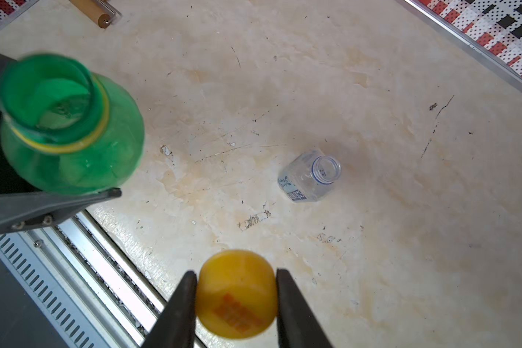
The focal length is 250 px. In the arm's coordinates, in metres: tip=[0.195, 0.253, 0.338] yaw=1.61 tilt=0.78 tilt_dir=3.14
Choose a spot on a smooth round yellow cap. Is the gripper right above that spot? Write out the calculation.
Smooth round yellow cap: at (236, 290)
Where the gripper would land: (239, 288)
Offset right in the picture ≈ -0.001 m
Offset up in the picture ≈ 0.002 m
Picture right, in the arm's axes = (cos(yaw), sin(yaw)) = (cos(1.61), sin(1.61)) = (-0.039, 0.999)
Picture up, in the arm's axes = (-sin(yaw), cos(yaw)) = (-0.999, -0.039)
Move = offset right * picture right + offset up * picture up = -0.001 * (-0.039, 0.999) + 0.002 * (-0.999, -0.039) = (-0.002, -0.001) m
New position = tip + move = (0.195, 0.253) + (-0.002, -0.001) = (0.193, 0.252) m
Length of the move = sqrt((-0.002)^2 + (-0.001)^2) = 0.002 m
Lined up (within 0.02 m)? 0.002 < 0.02, so yes
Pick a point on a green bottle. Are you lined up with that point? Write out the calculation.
Green bottle: at (71, 130)
Where the gripper would land: (239, 288)
Offset right in the picture ≈ -0.072 m
Offset up in the picture ≈ 0.058 m
Picture right, in the arm's axes = (cos(yaw), sin(yaw)) = (cos(1.61), sin(1.61)) = (-0.039, 0.999)
Picture up, in the arm's axes = (-sin(yaw), cos(yaw)) = (-0.999, -0.039)
Move = offset right * picture right + offset up * picture up = -0.072 * (-0.039, 0.999) + 0.058 * (-0.999, -0.039) = (-0.055, -0.074) m
New position = tip + move = (0.195, 0.253) + (-0.055, -0.074) = (0.140, 0.179) m
Length of the move = sqrt((-0.055)^2 + (-0.074)^2) = 0.092 m
Lined up (within 0.02 m)? 0.092 >= 0.02, so no
